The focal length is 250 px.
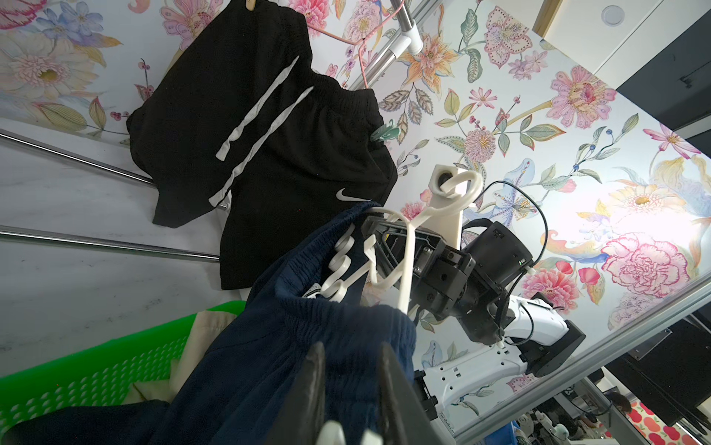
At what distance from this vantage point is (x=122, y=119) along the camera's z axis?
53.6 cm

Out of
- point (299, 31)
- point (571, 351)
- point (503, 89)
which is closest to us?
point (299, 31)

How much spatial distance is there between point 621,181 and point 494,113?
1.199ft

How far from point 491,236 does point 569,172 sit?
1.998 ft

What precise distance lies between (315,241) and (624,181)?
0.871m

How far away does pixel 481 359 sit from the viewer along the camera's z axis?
50.0 centimetres

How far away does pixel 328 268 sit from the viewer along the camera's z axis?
0.804 feet

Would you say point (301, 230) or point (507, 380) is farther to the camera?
point (507, 380)

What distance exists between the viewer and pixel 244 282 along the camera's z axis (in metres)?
0.482

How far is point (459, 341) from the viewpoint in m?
0.782

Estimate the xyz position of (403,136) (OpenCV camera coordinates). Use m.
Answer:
(0.181, -0.264, 0.879)

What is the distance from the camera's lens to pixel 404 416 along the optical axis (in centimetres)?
6.0

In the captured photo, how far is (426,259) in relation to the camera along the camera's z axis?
0.250m

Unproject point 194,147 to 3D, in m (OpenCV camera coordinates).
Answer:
(-0.279, -0.116, 0.442)

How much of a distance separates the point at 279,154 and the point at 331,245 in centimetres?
24.0

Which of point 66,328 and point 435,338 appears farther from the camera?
point 435,338

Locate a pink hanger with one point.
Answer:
[362, 41]

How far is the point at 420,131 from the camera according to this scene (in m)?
0.858
